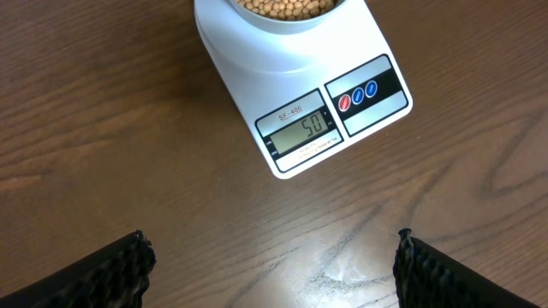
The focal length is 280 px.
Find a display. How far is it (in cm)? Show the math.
Position in the image: (311, 125)
Edges: (274, 145), (323, 119)
Size in the image = √((323 - 274)² + (145 - 119)²) = 55 px
True size ≈ 5.1 cm
Depth = focal length · true size / size in the image = 280 · 5.1 / 55 = 26.0 cm
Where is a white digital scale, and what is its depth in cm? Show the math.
Position in the image: (314, 82)
Edges: (231, 95), (374, 19)
Size in the image = √((374 - 231)² + (95 - 19)²) = 162 px
True size ≈ 15.1 cm
Depth = focal length · true size / size in the image = 280 · 15.1 / 162 = 26.1 cm
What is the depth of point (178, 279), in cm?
26.5
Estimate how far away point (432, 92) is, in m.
0.283
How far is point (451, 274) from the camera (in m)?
0.074
